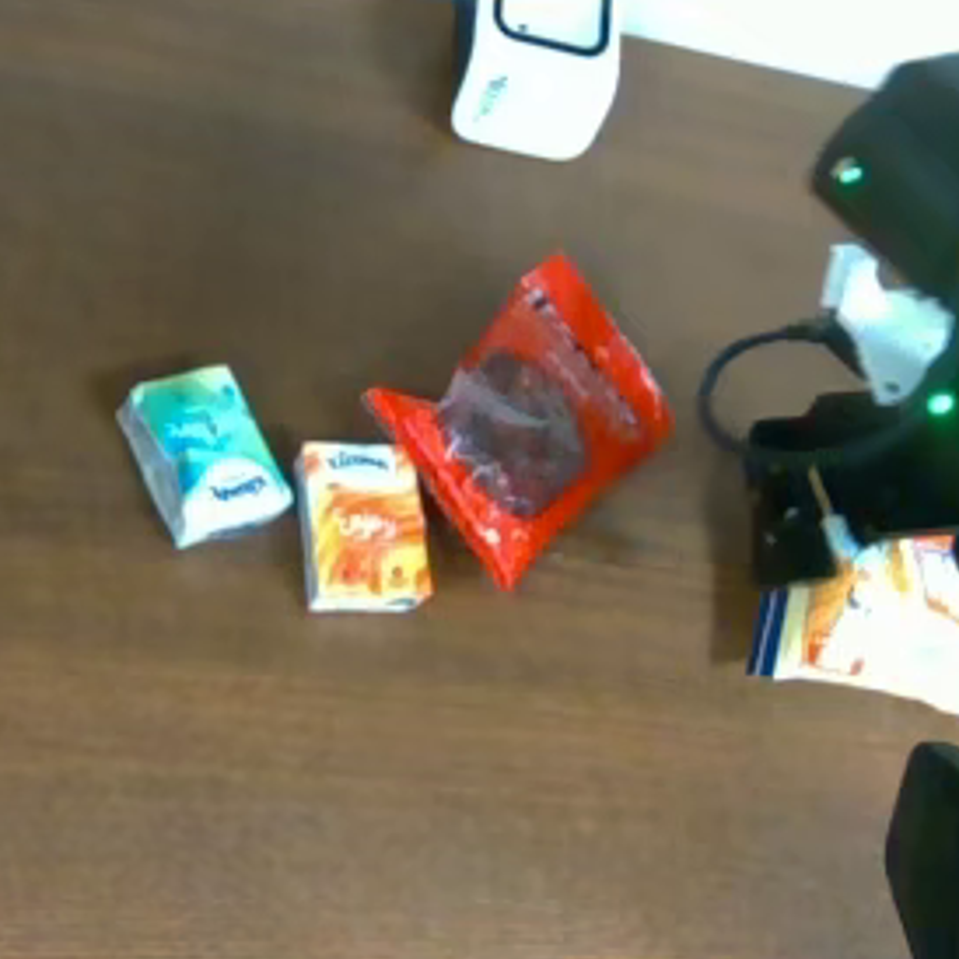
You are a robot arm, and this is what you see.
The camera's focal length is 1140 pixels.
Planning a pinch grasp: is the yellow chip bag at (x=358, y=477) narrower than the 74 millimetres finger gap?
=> yes
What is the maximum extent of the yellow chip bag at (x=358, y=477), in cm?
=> approximately 7.4 centimetres
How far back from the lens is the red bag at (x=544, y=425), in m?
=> approximately 0.554 metres
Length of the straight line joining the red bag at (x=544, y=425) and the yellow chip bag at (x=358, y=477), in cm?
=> approximately 10.3 centimetres
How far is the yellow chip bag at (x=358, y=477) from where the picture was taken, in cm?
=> approximately 51.1 centimetres
